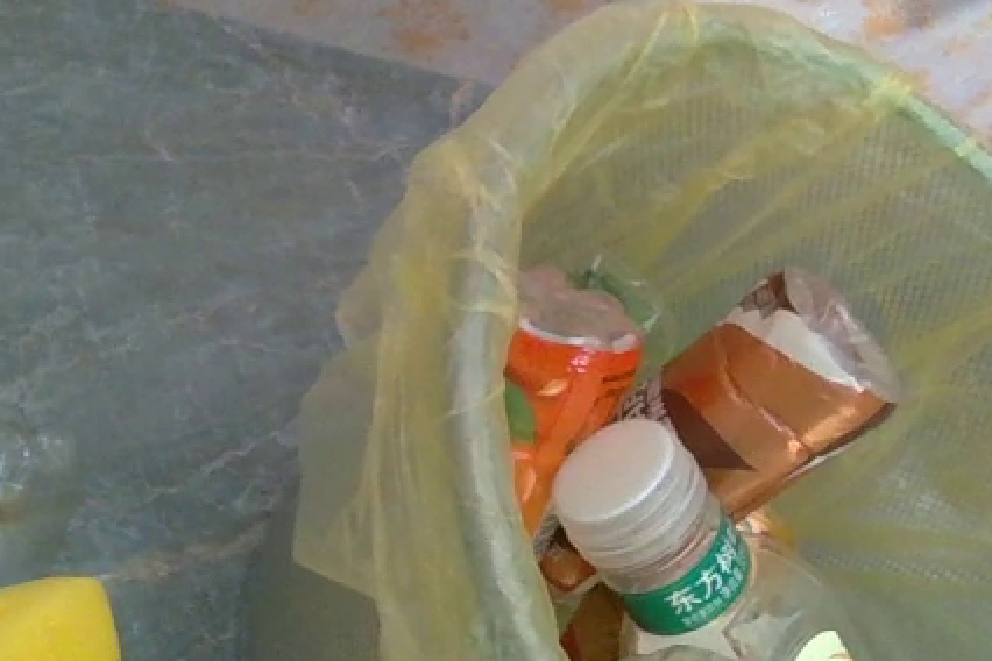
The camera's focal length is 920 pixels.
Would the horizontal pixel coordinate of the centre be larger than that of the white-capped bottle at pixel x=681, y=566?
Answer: no
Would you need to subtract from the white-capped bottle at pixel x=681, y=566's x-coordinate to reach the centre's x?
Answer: yes
